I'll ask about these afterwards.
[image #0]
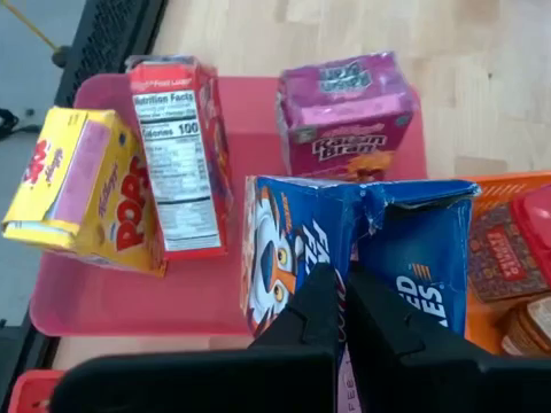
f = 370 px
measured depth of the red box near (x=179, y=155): 8.8 in
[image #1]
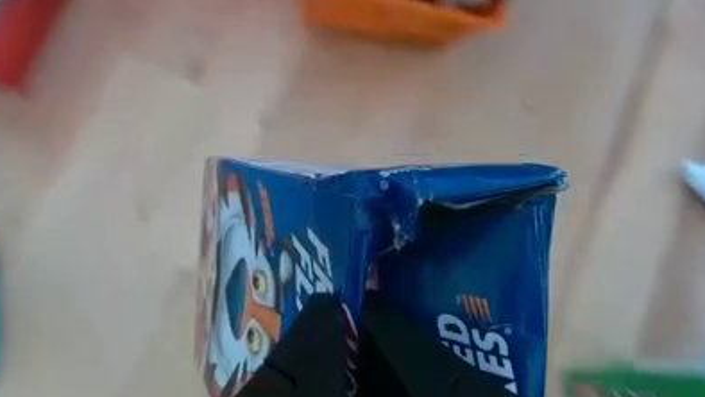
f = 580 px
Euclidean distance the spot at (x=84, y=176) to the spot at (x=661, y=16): 14.3 in
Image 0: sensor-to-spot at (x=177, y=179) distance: 8.9 in
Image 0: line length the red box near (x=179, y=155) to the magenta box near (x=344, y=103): 3.9 in
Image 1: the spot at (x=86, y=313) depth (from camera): 11.4 in
